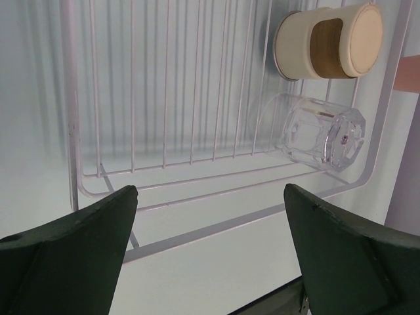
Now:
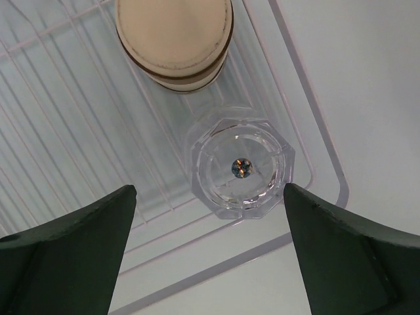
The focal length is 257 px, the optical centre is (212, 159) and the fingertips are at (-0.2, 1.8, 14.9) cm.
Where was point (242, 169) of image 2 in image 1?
[344, 141]
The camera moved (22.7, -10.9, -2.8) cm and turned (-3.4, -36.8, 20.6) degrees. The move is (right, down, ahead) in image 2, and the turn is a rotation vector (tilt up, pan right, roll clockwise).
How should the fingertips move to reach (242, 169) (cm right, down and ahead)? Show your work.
Match in image 1: (344, 141)
Lens distortion: small
Without the rotation = (344, 141) rotated by (3.4, 36.8, -20.6) degrees = (692, -41)
Shift in x = 692 - 242 = 450 px
Pixels from centre = 692 - 212 = 480 px
Depth = (focal length * move right - pixels from centre * move ahead) / shift = (257 * 22.7 - 480 * (-2.8)) / 450 = (5833.9 - (-1344)) / 450 = 7177.9 / 450 = 16.0 cm
Right of the camera = (x - centre x) * depth / focal length = (242 - 212) * 16.0 / 257 = 1.9 cm
Down from the camera = (y - centre y) * depth / focal length = (169 - 159) * 16.0 / 257 = 0.6 cm
From the fingertips = (right, down, depth) - fingertips = (1.9, 0.6, 16.0) - (-0.2, 1.8, 14.9) = (2.1, -1.2, 1.1) cm
Between the fingers? maybe
